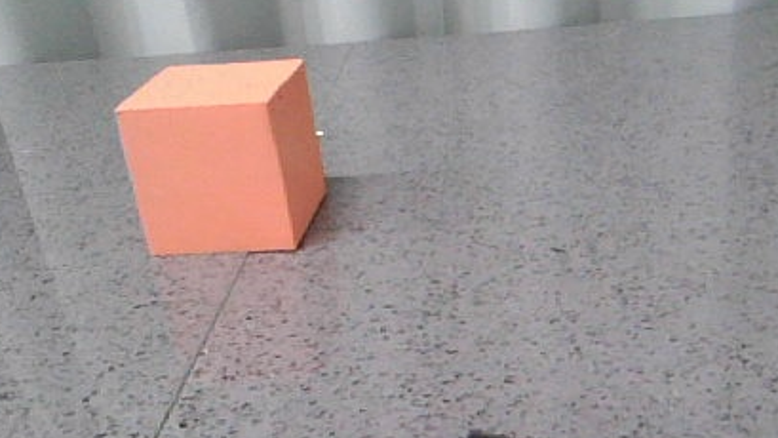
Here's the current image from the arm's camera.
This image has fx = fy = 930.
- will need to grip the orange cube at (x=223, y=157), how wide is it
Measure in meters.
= 0.084
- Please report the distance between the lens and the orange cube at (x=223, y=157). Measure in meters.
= 0.363
